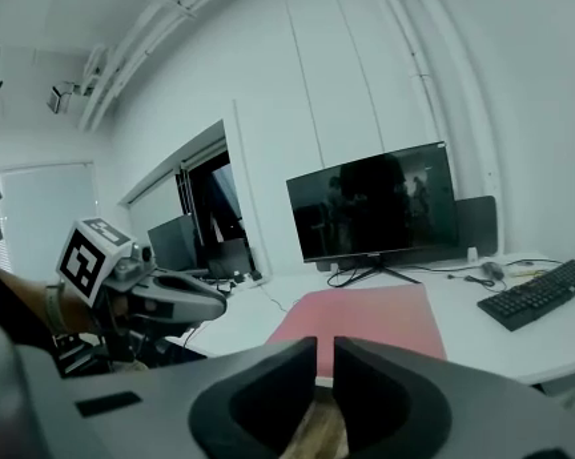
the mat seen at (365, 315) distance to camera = 51.1 cm
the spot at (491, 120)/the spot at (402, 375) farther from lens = the spot at (491, 120)
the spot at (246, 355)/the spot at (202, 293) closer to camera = the spot at (246, 355)
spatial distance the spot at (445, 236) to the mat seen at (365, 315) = 39.6 cm
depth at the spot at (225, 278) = 132.1 cm
